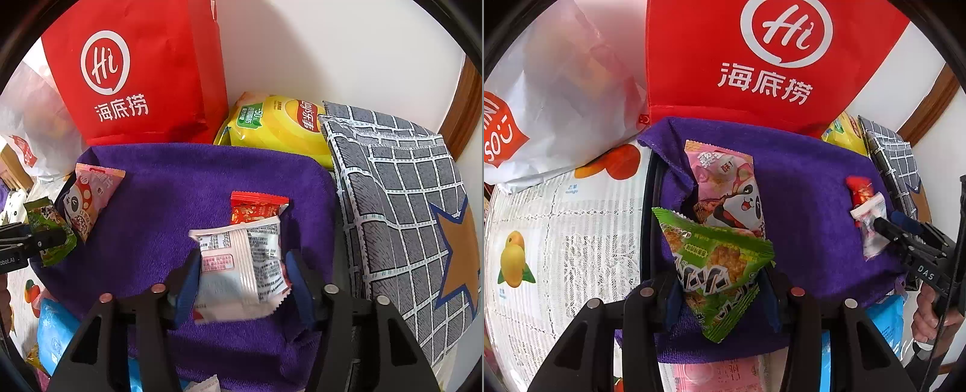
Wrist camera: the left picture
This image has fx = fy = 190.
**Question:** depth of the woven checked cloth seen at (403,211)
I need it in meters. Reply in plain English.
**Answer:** Maybe 0.147 meters.

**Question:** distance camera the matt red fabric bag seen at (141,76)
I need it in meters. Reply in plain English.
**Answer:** The depth is 0.127 meters.

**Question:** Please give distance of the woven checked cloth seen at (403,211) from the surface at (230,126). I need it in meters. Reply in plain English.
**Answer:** Somewhere around 0.218 meters.

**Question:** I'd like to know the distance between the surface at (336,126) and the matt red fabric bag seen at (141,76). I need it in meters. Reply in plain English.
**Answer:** Roughly 0.202 meters in a straight line.

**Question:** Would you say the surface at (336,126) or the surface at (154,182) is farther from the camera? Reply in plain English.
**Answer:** Farther: the surface at (154,182)

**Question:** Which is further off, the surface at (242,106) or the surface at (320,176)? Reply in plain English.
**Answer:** The surface at (242,106) is more distant.

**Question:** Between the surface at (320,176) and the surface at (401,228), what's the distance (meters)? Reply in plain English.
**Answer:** Straight line: 0.104 meters.

